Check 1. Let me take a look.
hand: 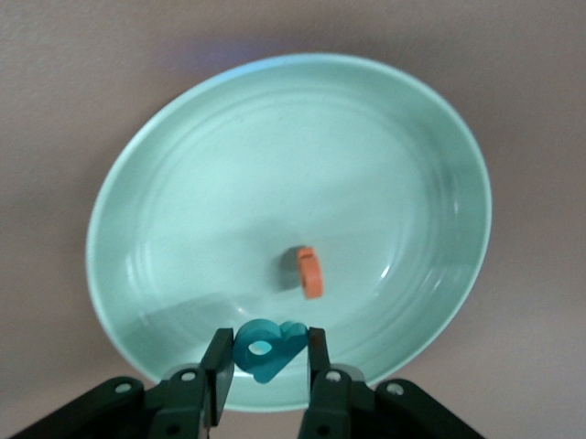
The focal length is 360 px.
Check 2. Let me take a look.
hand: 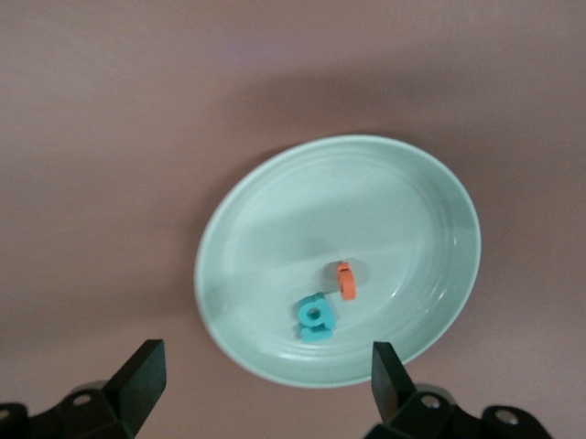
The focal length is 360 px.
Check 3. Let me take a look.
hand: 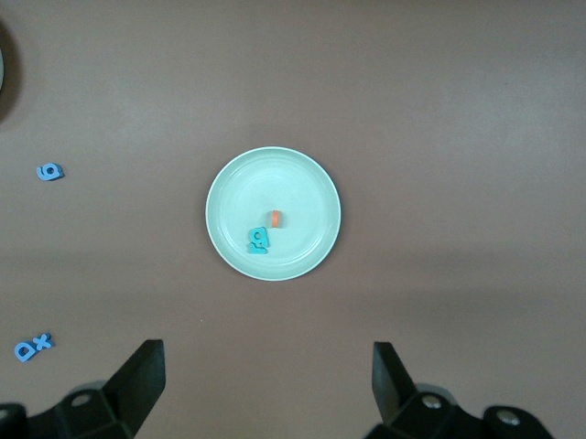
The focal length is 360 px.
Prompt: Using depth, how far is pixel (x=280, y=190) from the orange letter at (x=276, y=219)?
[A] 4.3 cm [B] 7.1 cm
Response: A

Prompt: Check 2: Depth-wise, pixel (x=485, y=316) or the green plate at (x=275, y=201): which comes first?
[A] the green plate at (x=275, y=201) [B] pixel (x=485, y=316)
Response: A

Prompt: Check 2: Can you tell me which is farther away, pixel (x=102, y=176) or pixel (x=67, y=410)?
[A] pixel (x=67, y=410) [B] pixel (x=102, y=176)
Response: B

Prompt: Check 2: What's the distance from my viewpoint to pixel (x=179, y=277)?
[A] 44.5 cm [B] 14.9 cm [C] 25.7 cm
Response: C

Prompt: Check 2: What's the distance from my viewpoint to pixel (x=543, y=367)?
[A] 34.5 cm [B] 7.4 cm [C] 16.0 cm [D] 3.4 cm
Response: A

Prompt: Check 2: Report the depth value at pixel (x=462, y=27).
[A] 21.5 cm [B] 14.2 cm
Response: A

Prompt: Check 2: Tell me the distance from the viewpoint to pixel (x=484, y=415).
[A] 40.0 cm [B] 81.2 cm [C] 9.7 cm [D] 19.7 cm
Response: C

